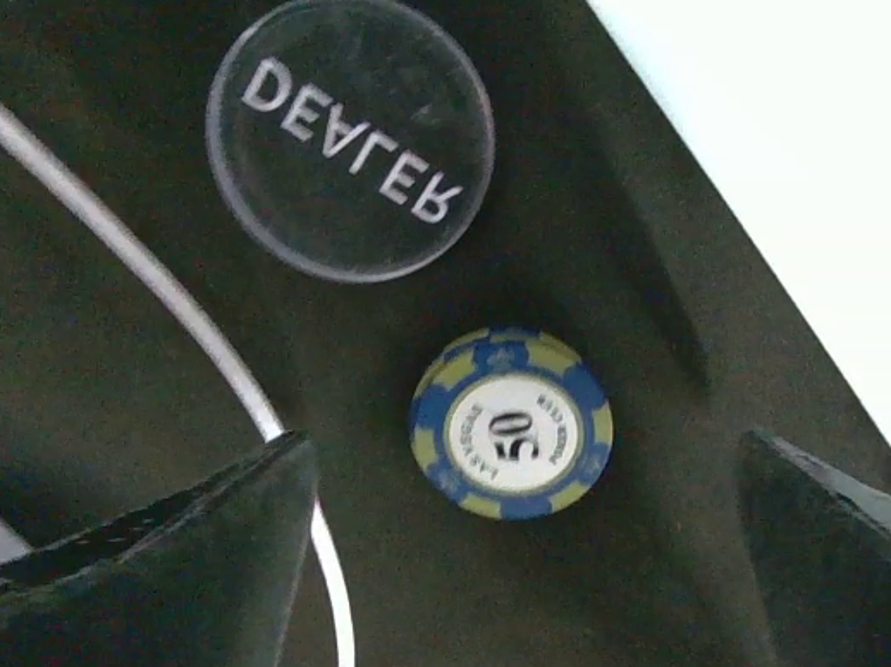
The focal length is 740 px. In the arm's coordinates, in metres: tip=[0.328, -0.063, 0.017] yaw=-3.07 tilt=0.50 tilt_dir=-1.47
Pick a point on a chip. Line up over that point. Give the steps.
Chip: at (511, 432)
Going straight down, the gripper lands at: (522, 445)
Gap right in the image ≈ -0.002 m
Gap up in the image ≈ 0.003 m
Image right, in the arm's axes = (cos(yaw), sin(yaw)) = (cos(-3.07), sin(-3.07)) = (-0.997, -0.072)
Image up, in the arm's axes = (-sin(yaw), cos(yaw)) = (0.072, -0.997)
Move = gap right * image right + gap up * image up = -0.002 * (-0.997, -0.072) + 0.003 * (0.072, -0.997) = (0.002, -0.003) m
Target = tip + move = (0.328, -0.063) + (0.002, -0.003) = (0.330, -0.066) m
Length of the move = sqrt(0.002^2 + (-0.003)^2) = 0.004 m
Lined up before moving (within 0.02 m)? 0.004 < 0.02, so yes
